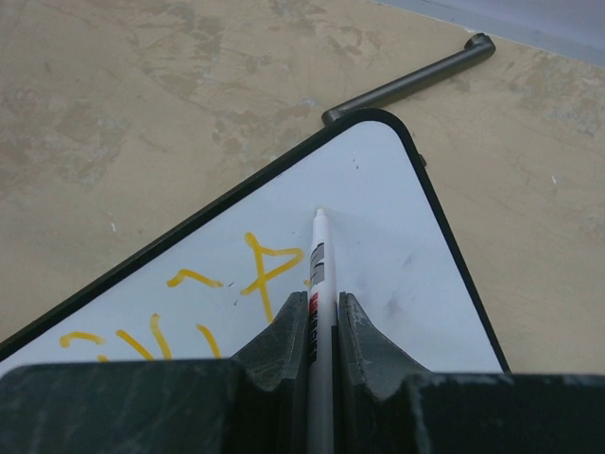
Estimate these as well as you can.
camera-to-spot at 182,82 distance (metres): 0.438
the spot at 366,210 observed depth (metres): 0.202
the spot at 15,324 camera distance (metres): 0.387
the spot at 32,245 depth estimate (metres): 0.405
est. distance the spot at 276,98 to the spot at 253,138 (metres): 0.049
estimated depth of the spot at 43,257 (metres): 0.401
